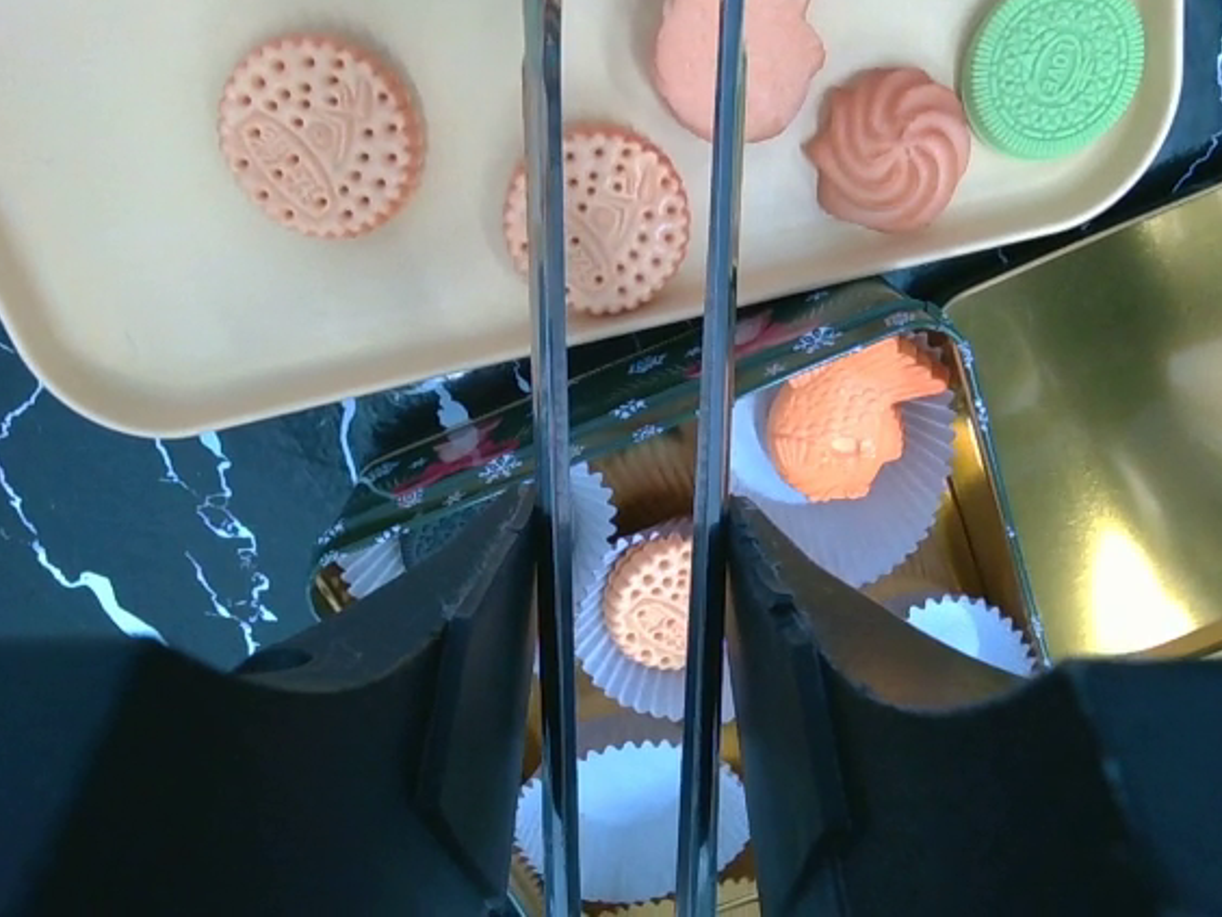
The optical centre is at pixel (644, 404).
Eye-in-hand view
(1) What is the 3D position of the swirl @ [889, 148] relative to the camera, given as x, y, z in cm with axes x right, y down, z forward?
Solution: (6.1, -6.4, 21.0)
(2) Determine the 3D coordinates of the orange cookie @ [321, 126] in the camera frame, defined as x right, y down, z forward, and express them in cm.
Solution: (-7.8, -6.7, 20.3)
